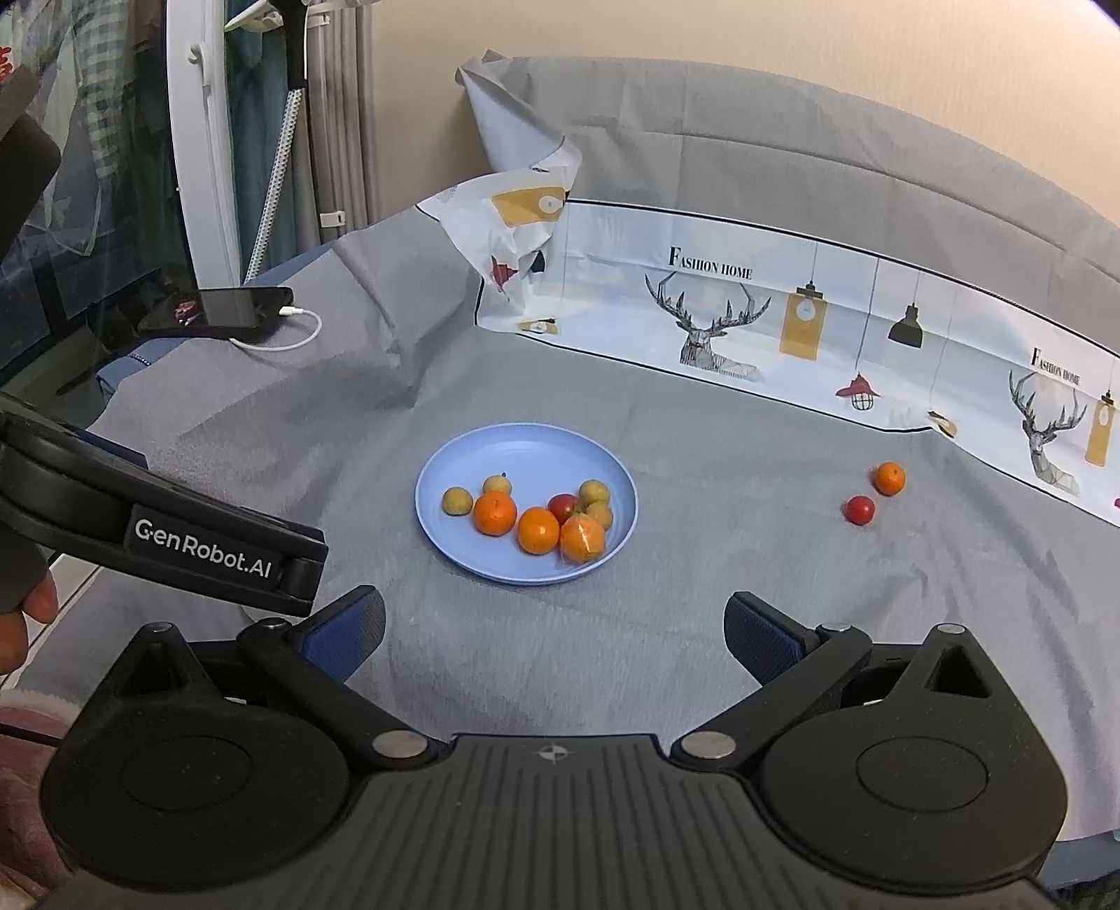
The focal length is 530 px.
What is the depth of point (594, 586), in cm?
41.7
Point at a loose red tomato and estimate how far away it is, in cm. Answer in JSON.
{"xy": [859, 509], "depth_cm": 47.3}
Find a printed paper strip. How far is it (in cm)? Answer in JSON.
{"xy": [770, 308], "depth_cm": 71.1}
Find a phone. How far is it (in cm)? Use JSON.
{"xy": [224, 308], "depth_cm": 39.9}
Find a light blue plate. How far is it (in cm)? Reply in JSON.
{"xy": [489, 448], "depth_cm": 51.9}
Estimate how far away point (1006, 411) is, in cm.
59.8
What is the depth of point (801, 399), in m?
0.65
